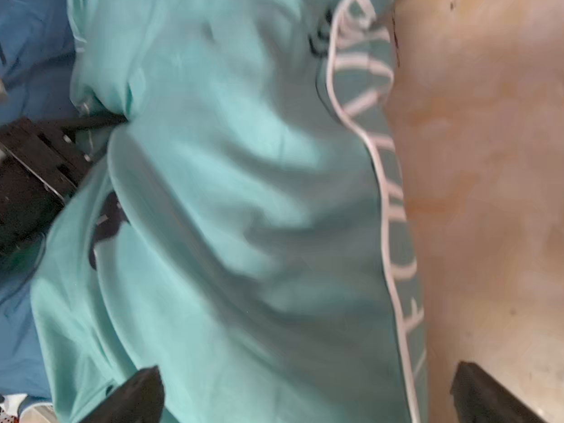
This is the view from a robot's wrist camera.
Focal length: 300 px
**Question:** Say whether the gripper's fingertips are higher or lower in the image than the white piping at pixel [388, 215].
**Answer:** In the image, the gripper's fingertips appear lower than the white piping at pixel [388, 215].

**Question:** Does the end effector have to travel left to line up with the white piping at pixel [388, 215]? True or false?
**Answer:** false

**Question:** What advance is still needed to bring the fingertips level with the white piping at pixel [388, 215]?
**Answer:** 41 mm in the pointing direction.

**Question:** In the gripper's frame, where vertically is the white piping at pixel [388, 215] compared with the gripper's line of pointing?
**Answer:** Just 39 mm up.

